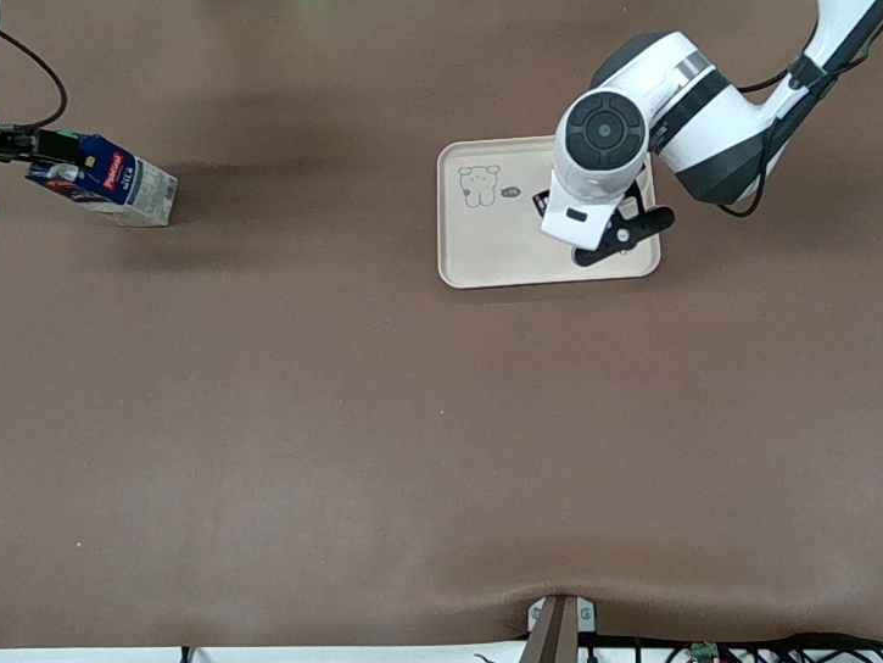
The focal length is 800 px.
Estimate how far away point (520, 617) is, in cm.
94.3
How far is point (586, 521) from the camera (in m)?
0.992
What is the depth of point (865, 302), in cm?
108.1
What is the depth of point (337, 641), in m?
0.950
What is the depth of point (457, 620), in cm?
94.2
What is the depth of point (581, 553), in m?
0.974
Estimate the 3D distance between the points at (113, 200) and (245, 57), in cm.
31.7
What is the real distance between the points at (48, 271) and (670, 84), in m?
0.930
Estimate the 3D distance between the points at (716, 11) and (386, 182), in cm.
57.2
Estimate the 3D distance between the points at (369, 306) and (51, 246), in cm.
46.7
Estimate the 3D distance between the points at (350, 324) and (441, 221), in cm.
18.9
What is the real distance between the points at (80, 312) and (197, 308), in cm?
16.0
